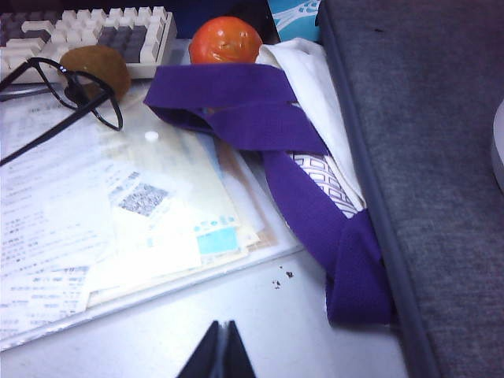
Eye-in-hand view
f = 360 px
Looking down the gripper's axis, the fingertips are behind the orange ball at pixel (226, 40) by 0.319 meters.
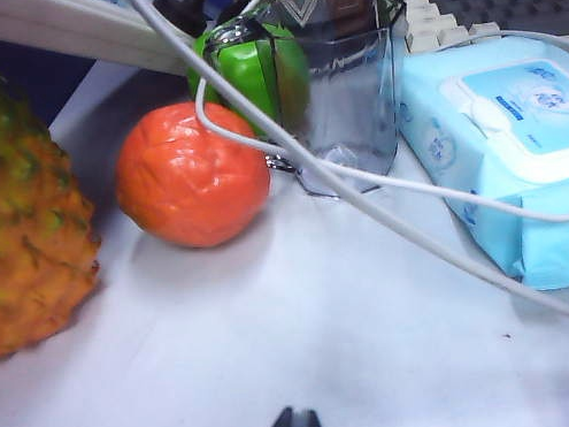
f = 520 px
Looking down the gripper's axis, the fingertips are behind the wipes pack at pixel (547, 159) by 0.178 meters.
